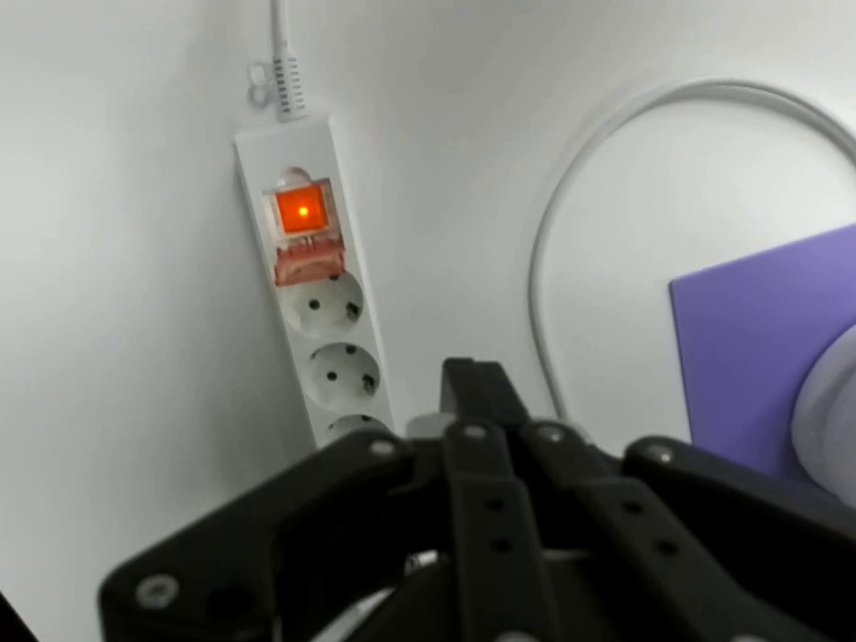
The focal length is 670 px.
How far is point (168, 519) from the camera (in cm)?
42.4
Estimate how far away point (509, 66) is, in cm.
32.9
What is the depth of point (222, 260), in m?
0.36
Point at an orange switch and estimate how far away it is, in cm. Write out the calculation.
Pixel: (301, 201)
Endpoints: (279, 215), (324, 205)
Apparent span = sqrt((324 - 279)**2 + (215 - 205)**2) = 46 px
Real span ~ 2.2 cm
Depth = focal length * real span / apparent span = 670 * 2.2 / 46 = 32.0 cm
